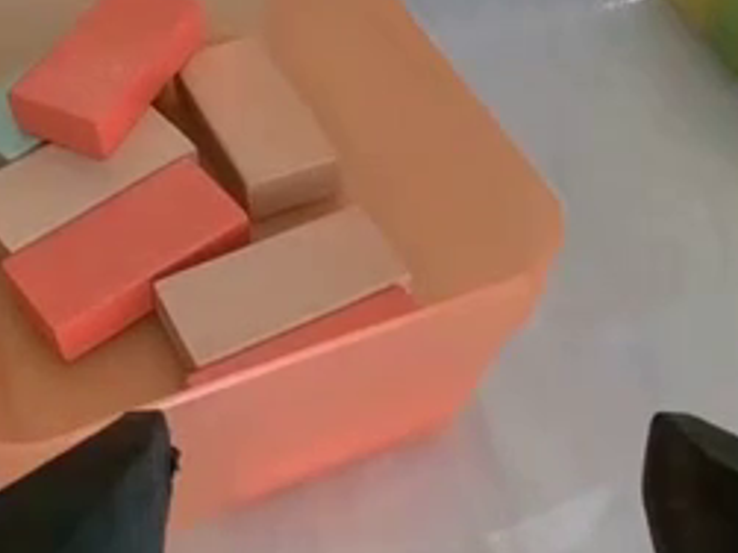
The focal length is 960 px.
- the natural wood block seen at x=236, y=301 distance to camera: 9.4 inches.
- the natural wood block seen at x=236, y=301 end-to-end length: 2.4 inches.
